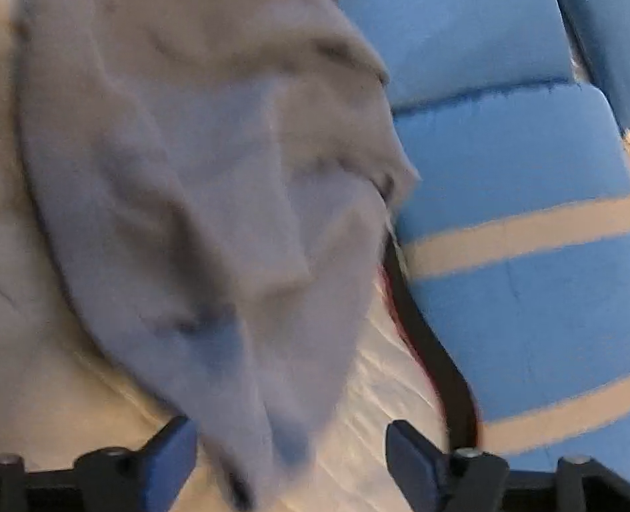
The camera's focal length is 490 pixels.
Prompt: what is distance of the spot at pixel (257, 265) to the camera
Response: roughly 0.255 m

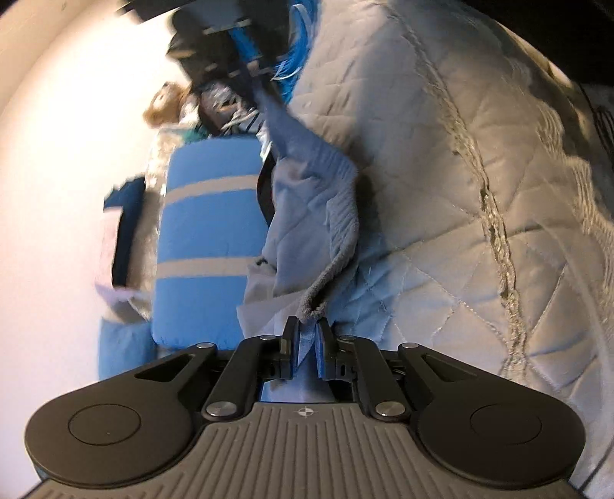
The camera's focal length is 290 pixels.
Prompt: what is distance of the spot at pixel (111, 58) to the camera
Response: roughly 1.029 m

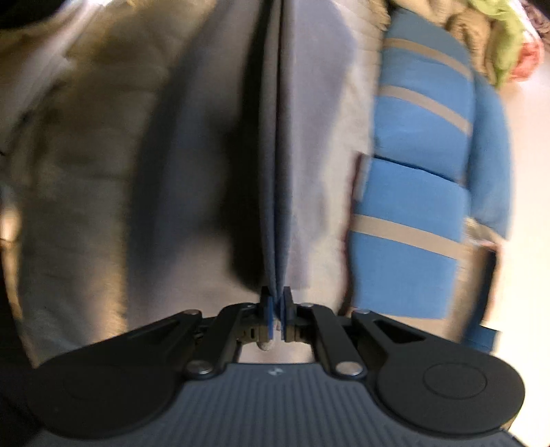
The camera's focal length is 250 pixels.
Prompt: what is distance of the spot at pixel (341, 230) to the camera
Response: roughly 0.530 m

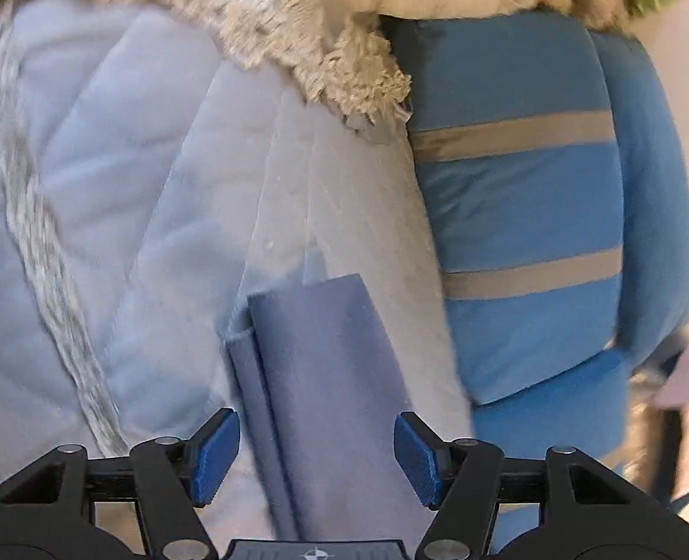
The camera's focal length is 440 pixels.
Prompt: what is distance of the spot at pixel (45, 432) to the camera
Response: roughly 0.091 m

